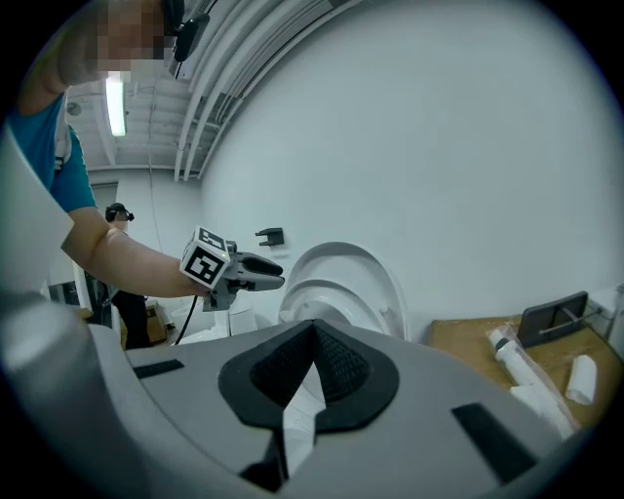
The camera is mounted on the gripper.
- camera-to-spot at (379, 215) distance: 20 inches
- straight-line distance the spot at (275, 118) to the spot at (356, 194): 34 inches
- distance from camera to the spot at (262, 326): 47 inches
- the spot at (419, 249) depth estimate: 17 inches
